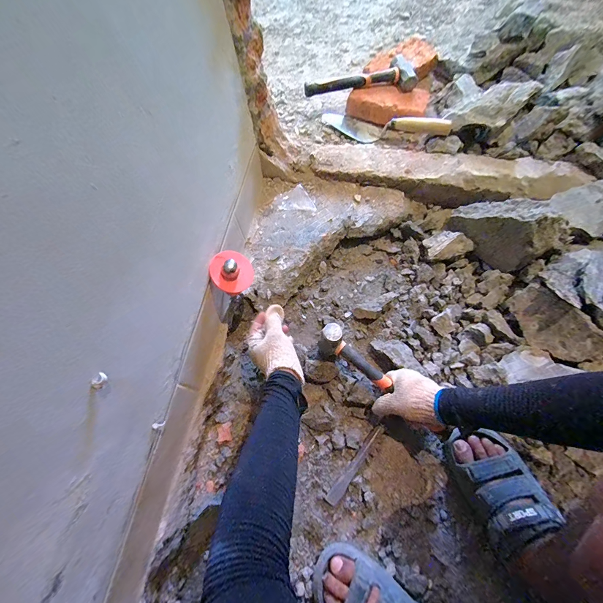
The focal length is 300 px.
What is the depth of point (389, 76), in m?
0.77
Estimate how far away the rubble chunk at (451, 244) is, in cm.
66.6
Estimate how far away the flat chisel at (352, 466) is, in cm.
54.8
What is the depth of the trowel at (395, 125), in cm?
76.9
